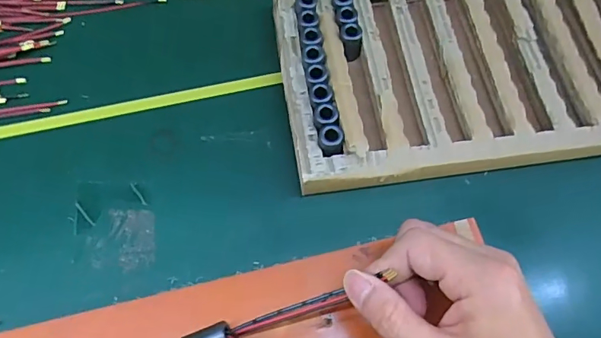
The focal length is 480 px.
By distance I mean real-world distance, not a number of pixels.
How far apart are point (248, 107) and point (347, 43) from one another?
0.09m

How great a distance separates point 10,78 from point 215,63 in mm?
163

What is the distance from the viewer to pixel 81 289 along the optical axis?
31.6 centimetres

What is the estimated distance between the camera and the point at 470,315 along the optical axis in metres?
0.23

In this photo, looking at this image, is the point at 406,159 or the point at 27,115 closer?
the point at 406,159

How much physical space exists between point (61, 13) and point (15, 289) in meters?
0.23

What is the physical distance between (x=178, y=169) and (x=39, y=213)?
10.0cm

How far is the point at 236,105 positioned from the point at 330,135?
0.295 feet

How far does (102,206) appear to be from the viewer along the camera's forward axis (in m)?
0.34

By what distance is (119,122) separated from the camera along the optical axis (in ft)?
1.21

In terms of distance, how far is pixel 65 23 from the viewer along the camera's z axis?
0.40 m

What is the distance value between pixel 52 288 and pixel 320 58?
0.805ft

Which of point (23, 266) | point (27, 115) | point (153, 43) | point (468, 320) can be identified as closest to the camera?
point (468, 320)

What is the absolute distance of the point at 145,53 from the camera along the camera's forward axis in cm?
40.3

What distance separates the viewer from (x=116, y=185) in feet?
1.14

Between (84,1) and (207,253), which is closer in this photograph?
(207,253)

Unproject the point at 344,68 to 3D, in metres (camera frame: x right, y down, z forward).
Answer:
(0.033, -0.076, 0.361)

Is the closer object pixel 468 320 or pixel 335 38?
pixel 468 320

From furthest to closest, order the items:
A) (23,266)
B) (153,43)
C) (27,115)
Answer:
(153,43)
(27,115)
(23,266)

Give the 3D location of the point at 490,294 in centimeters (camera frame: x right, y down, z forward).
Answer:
(9.0, 6.0, 22.6)

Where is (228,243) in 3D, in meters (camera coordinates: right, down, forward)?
(-0.050, 0.052, 0.332)

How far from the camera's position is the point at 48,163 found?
0.35 metres

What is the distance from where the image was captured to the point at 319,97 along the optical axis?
34.6 centimetres
